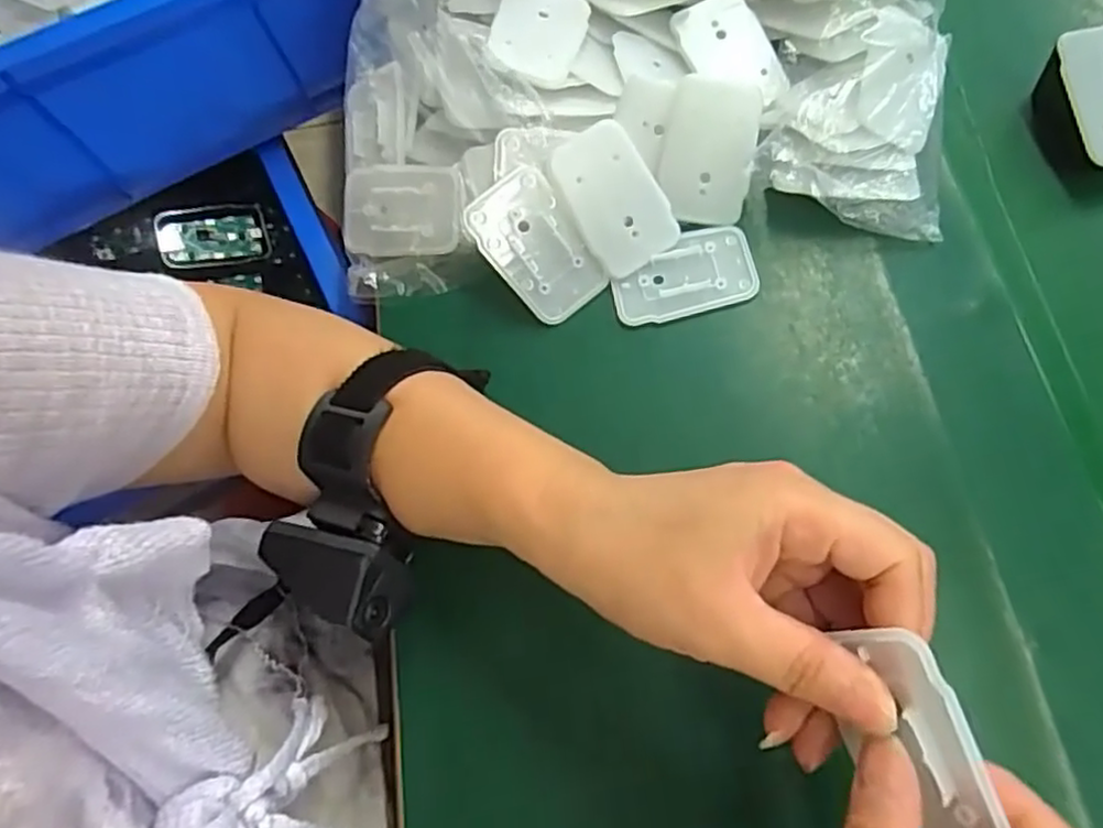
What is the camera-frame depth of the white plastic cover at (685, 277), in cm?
35.8
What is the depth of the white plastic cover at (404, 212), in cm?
36.6
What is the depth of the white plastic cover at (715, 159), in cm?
35.3
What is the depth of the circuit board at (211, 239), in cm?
55.1
